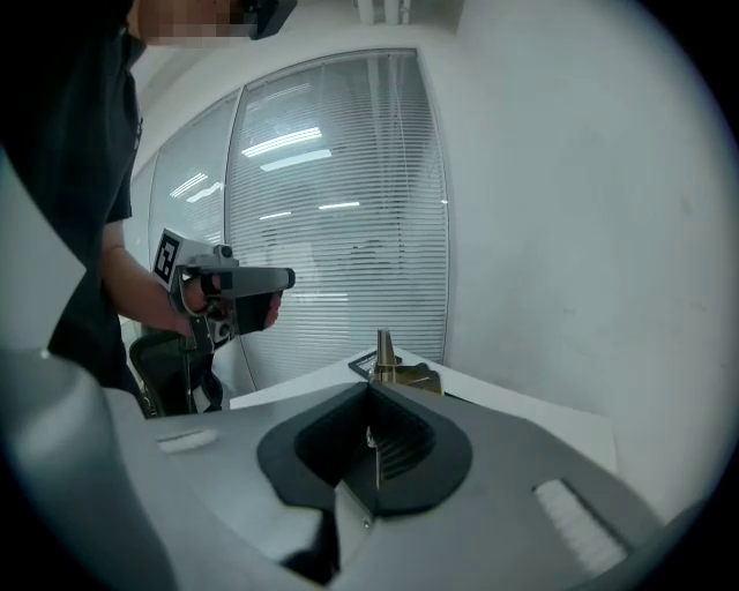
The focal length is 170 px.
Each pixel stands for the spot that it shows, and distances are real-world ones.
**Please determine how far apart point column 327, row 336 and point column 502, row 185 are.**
~102.7 centimeters

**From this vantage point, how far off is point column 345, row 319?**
~78.9 centimeters

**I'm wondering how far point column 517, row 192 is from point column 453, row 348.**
~72.8 centimeters

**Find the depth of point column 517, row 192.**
~52.0 centimeters

